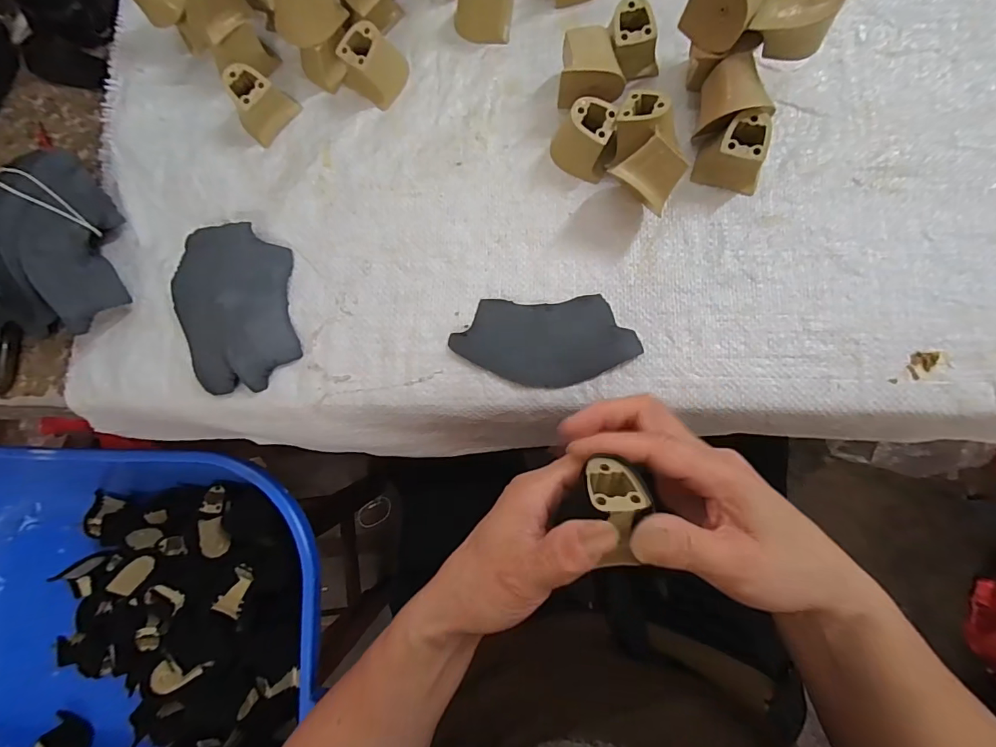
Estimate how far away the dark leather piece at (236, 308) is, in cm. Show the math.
Endpoints: (231, 222), (231, 393)
Actual size ~ 12.6 cm
Apparent size = 393 - 222 = 171 px
Focal length ~ 450 px
Depth = focal length * actual size / apparent size = 450 * 12.6 / 171 = 33.2 cm
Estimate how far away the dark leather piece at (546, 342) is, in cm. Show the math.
Endpoints: (447, 345), (639, 338)
Actual size ~ 13.4 cm
Apparent size = sqrt((639 - 447)**2 + (345 - 338)**2) = 192 px
Depth = focal length * actual size / apparent size = 450 * 13.4 / 192 = 31.4 cm
